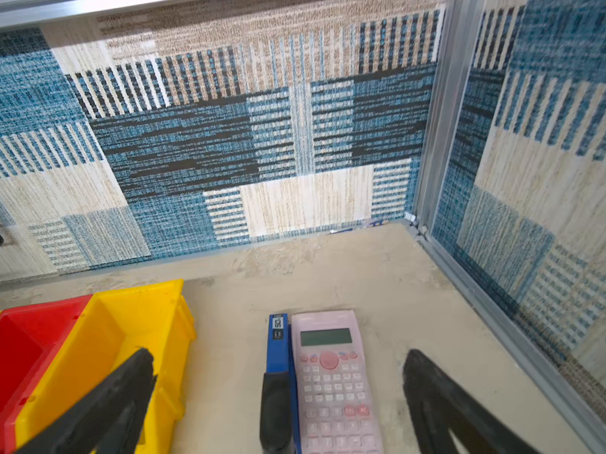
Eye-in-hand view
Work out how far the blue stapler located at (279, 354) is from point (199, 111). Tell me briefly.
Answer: Approximately 0.353 m.
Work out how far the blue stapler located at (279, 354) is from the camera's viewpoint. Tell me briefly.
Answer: Estimated at 0.274 m.
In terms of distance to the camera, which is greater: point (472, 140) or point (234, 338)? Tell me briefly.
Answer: That's point (472, 140).
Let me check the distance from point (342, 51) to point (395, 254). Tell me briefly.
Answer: 0.312 m or so.
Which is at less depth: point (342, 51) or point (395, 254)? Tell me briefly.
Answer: The nearer one is point (342, 51).
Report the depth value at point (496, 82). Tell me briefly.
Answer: The depth is 0.355 m.
